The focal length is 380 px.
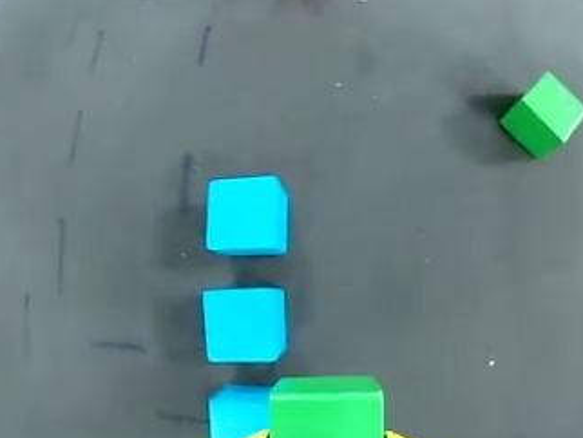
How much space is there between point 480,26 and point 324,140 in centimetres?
12.8

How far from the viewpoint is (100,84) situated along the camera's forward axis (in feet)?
0.720

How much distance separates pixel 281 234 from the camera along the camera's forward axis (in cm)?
16.6

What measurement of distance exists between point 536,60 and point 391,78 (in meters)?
0.097

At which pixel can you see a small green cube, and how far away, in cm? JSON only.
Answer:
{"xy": [326, 433], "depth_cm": 8.6}

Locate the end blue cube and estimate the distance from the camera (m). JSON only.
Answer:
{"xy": [234, 413], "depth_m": 0.142}

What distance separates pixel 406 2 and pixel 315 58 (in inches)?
2.84

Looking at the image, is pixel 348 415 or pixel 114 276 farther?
pixel 114 276

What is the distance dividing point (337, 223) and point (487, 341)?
0.309ft

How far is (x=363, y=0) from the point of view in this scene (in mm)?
206

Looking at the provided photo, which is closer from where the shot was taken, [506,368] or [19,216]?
[506,368]

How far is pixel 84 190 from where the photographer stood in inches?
8.08

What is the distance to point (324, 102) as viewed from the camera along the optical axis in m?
0.195

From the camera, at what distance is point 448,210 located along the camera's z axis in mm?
176

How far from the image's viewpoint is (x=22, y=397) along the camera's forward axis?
0.616 ft

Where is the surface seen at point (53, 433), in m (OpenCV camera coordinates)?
(-0.158, 0.126, 0.180)

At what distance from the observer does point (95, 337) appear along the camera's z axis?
0.187 m

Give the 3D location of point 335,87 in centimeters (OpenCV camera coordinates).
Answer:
(2.2, -7.1, 19.6)

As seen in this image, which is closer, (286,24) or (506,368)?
(506,368)
